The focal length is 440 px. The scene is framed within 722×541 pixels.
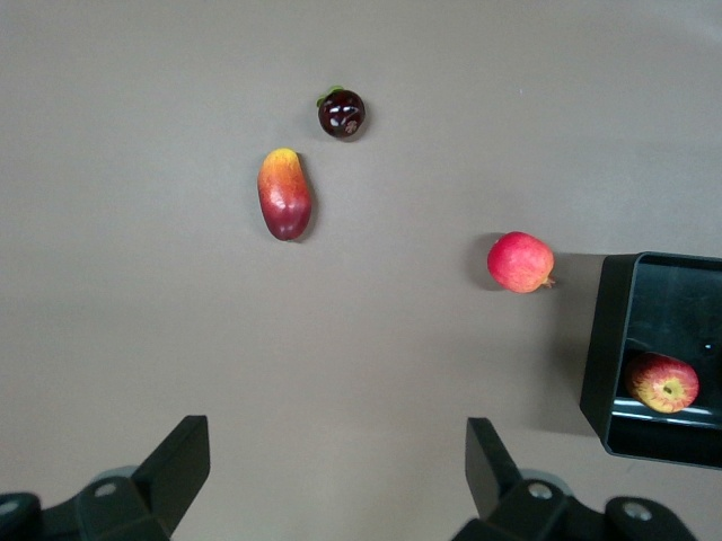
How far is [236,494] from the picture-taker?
68.0 centimetres

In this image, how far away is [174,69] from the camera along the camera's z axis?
61.5 centimetres

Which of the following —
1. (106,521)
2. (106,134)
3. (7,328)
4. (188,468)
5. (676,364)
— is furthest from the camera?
(7,328)

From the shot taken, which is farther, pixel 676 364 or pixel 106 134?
pixel 106 134

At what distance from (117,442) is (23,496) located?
0.701 meters

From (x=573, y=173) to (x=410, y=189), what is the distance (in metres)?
0.217

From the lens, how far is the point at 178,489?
12.8cm

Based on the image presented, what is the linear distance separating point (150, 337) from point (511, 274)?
1.746 feet

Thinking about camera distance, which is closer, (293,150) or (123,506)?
(123,506)

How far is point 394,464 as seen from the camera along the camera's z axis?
2.125 feet

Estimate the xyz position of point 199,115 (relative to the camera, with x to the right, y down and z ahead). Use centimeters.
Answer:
(-23.6, -22.8, 61.9)

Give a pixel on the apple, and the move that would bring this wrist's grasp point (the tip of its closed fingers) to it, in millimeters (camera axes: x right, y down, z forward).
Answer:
[662,383], offset (374, 70, 364)

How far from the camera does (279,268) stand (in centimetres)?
63.2

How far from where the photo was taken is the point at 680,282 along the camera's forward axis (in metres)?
0.575

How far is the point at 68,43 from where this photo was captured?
24.70 inches

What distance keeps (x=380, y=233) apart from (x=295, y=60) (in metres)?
0.266

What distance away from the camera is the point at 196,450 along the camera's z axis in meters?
0.142

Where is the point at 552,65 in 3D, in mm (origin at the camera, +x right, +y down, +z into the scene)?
(243, -272, 563)
